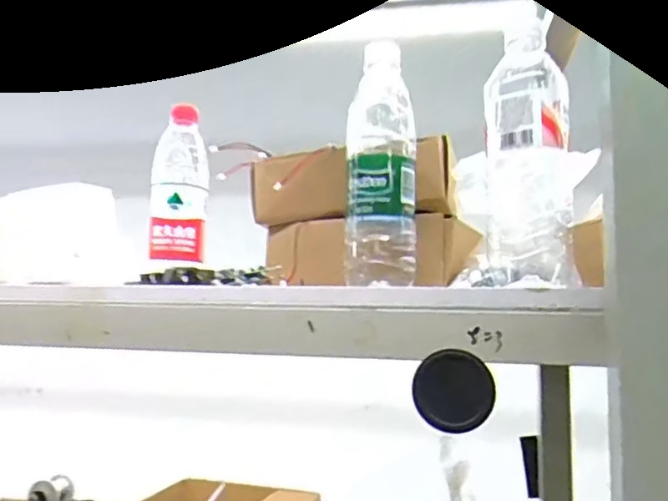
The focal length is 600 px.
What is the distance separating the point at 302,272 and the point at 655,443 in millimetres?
331

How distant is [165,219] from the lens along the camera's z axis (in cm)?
70.6

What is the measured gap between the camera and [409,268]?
1.777 ft

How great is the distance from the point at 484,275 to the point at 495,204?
0.067m

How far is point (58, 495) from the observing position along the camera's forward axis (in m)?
1.211

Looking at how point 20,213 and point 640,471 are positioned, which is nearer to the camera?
point 640,471

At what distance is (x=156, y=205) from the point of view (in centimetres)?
70.7

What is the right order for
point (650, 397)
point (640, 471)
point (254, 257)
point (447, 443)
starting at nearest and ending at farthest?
point (650, 397)
point (640, 471)
point (254, 257)
point (447, 443)

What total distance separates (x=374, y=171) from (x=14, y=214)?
0.370m

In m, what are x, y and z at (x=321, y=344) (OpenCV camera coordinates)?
(-0.010, 0.078, 0.496)

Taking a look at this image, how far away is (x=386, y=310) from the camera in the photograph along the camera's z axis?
19.36 inches

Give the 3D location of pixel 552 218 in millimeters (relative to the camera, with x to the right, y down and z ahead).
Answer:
(180, -26, 495)

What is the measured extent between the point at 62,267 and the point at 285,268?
23.6 centimetres

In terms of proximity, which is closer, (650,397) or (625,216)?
(625,216)

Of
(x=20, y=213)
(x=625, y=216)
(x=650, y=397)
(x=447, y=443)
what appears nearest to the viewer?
(x=625, y=216)

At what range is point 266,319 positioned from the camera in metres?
0.515

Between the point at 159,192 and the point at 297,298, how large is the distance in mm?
287

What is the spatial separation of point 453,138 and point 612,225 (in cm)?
51.1

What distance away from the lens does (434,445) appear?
104.85 inches

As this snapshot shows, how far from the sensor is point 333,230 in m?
0.598

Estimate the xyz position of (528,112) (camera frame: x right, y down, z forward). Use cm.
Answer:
(15.3, -10.9, 47.5)

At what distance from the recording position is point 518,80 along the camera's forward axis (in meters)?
0.490

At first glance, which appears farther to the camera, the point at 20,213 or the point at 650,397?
the point at 20,213
